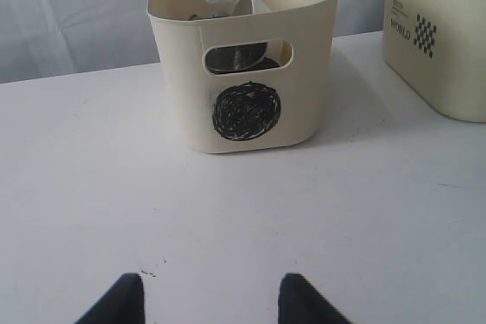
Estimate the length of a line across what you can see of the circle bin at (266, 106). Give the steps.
Actual size ≈ 15.5 cm
Edges: (165, 76), (327, 76)
Size in the image = 327 - 165 = 162 px
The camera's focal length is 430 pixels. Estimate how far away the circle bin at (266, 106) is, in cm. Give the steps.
Depth = focal length × actual size / size in the image = 430 × 15.5 / 162 = 41.1 cm
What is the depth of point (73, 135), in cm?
52.8
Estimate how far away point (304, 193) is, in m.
0.39
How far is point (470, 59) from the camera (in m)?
0.41
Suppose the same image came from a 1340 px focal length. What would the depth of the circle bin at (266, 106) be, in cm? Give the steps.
Depth = focal length × actual size / size in the image = 1340 × 15.5 / 162 = 128.2 cm
